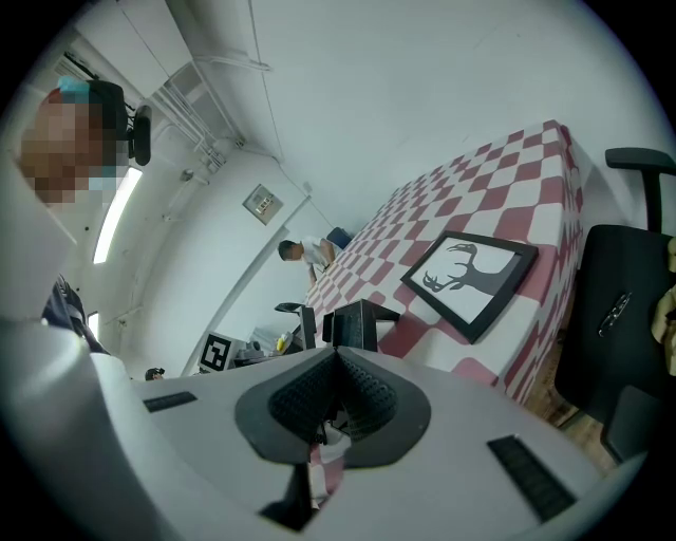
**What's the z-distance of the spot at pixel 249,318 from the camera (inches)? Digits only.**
104.5

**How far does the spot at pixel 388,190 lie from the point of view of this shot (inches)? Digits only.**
44.6

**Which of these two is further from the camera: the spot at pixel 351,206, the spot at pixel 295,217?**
spot at pixel 295,217

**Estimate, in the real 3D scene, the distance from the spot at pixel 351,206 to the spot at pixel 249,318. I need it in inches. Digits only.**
100.7

